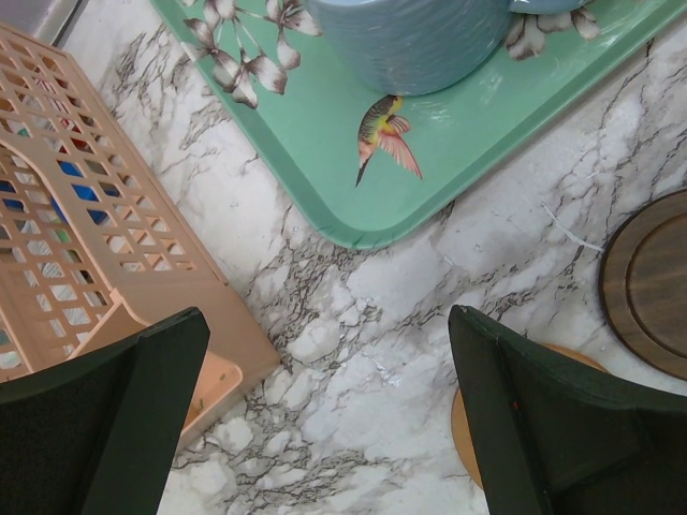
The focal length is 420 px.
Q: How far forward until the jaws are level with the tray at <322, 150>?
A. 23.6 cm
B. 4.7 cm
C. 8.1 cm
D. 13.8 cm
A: D
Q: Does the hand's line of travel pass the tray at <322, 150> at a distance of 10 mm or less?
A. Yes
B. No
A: B
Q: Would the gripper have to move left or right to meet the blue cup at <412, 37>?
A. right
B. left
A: A
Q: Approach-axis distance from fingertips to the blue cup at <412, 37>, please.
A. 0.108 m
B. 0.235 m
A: A
